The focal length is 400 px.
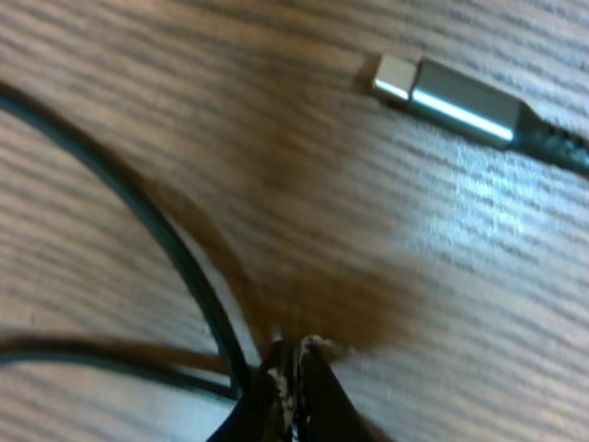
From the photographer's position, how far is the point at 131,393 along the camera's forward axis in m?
0.10

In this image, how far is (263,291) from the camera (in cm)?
9.4

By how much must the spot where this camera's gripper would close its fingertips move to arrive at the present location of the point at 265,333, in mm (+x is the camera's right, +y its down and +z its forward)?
(-7, -7, 1)

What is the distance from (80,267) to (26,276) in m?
0.02

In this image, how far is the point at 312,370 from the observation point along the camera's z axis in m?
0.08

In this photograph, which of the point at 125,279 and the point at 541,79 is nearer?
the point at 541,79

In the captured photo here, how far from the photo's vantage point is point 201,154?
8.9 centimetres

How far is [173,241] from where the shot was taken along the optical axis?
9.3 cm

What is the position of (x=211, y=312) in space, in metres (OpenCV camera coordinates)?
(-0.020, 0.022, 0.095)

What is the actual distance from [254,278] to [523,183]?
6.2 cm

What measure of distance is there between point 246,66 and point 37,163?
2.17 inches

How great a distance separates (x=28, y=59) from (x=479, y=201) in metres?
0.10

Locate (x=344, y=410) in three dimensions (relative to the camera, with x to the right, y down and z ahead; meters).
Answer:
(0.008, 0.030, 0.062)

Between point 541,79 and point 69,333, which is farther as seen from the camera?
point 69,333

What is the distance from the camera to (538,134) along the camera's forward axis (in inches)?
3.02

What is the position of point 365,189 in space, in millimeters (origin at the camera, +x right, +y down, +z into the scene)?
(15, -7, 86)

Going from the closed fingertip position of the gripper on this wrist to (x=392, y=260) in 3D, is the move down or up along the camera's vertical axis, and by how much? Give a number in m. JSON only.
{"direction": "up", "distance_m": 0.025}

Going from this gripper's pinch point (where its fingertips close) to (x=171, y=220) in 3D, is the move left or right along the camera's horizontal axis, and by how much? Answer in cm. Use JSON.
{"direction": "left", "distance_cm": 2.9}

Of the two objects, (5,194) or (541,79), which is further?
(5,194)

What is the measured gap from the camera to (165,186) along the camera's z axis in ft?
0.30

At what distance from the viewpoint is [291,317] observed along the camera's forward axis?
0.311ft

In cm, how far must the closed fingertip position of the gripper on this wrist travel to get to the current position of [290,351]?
0.3

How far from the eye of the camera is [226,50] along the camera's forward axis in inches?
3.28

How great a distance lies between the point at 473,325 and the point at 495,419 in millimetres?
25

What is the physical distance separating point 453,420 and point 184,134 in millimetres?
92
